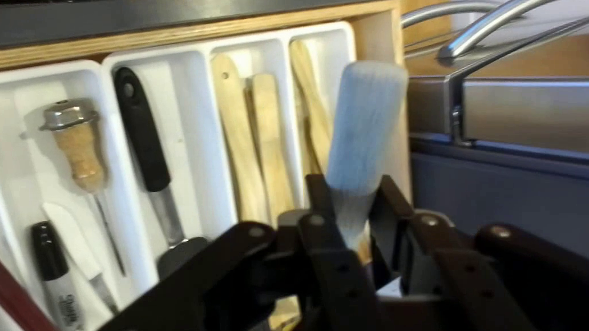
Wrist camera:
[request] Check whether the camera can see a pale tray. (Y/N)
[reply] Y.
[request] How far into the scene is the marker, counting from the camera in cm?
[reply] Around 36.3 cm.
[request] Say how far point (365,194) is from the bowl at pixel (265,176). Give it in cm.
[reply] I don't see any bowl in this image.
